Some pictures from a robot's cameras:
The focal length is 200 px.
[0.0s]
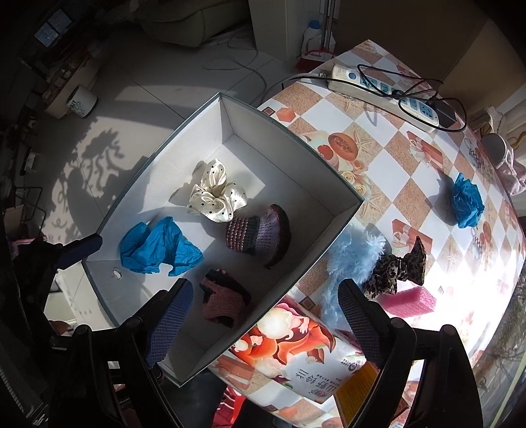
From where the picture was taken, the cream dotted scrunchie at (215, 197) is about 24cm away.
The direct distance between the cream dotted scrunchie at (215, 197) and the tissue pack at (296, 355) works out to 21cm.
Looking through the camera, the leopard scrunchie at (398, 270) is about 21cm away.
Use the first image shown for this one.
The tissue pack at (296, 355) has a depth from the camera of 19cm.
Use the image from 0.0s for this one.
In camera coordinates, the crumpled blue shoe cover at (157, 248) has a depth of 26cm.
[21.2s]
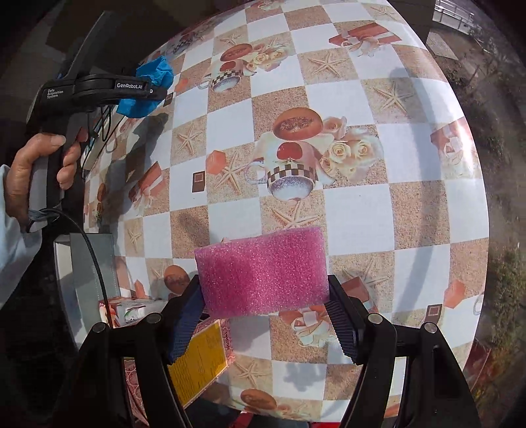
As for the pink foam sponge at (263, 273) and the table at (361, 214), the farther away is the table.
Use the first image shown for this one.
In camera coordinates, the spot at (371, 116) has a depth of 28cm.
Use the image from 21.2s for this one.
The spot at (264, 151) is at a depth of 21cm.
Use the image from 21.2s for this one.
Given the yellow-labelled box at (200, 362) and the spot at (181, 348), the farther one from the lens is the yellow-labelled box at (200, 362).
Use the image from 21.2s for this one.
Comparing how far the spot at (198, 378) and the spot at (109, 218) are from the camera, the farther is the spot at (109, 218).
